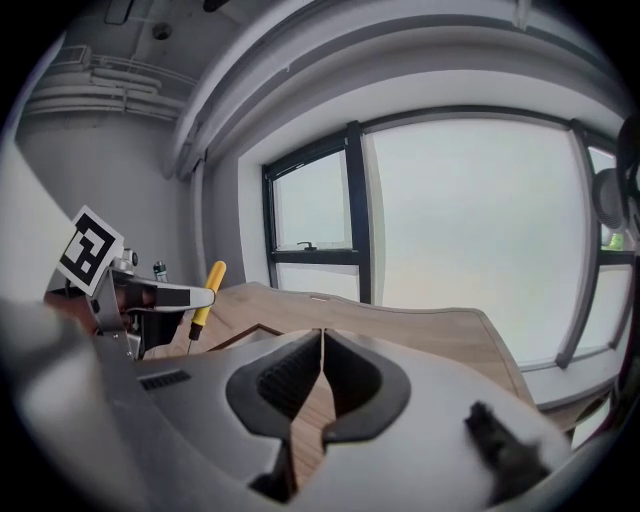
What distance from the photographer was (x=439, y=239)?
2.415ft

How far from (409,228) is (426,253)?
178 millimetres

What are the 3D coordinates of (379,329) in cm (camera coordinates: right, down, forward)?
(16.9, 22.8, 41.8)

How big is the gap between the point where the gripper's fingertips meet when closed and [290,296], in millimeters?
704

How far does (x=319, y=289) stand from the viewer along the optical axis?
3.983 feet

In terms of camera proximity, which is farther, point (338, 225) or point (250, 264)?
point (250, 264)

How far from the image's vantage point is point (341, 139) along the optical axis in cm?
89.0

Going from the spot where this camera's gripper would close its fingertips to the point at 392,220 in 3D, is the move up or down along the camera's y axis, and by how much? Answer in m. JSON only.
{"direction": "up", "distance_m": 0.263}

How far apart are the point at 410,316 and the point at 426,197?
67.8cm

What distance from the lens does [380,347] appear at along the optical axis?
78 millimetres

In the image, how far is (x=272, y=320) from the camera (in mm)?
526

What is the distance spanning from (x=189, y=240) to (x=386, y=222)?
2.167 meters

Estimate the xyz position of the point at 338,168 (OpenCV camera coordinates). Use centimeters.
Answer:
(10.5, -61.7, 99.3)

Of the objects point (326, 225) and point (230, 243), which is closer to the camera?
point (326, 225)

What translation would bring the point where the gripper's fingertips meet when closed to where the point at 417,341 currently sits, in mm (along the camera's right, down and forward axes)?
(256, 179, 226)

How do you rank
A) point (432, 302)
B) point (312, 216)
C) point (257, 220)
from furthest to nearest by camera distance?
point (257, 220), point (312, 216), point (432, 302)

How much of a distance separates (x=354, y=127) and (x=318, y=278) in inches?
44.24

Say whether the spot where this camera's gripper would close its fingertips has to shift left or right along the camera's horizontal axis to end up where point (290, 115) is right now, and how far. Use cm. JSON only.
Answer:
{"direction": "left", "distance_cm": 20.6}

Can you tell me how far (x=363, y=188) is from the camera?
2.764ft

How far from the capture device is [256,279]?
128.9 centimetres

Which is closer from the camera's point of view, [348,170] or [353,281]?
[348,170]

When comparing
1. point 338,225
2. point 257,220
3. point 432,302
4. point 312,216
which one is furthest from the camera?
point 257,220

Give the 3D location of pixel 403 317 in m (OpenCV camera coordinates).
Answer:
(0.273, 0.216, 0.463)

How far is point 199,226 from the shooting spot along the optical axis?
1339 mm

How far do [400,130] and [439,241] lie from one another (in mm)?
735

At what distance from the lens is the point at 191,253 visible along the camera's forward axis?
1.481m

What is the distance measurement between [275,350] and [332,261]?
3.294 feet
